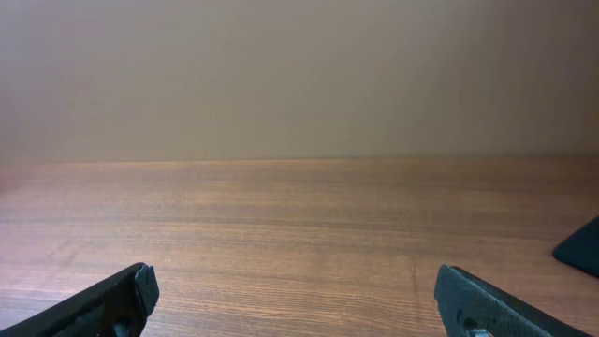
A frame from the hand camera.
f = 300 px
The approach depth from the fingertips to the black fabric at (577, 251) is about 20 centimetres.
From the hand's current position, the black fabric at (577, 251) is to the right.
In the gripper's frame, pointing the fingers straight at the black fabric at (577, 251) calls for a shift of 31 centimetres right and 15 centimetres down.
